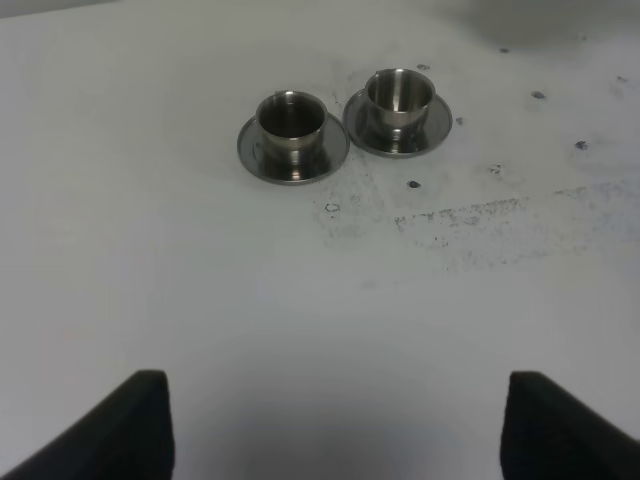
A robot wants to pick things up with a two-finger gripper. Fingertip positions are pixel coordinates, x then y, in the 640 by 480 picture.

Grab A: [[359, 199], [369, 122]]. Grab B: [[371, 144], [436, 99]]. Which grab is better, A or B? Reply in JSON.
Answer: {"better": "B", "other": "finger_hits_object"}

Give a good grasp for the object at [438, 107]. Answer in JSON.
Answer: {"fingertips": [[345, 125], [447, 130]]}

